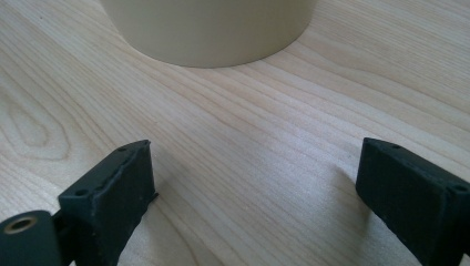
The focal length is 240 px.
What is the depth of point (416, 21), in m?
0.150
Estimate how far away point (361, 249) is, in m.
0.089
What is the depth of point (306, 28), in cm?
14.7
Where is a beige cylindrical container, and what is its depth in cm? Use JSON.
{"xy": [201, 33], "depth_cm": 11.2}
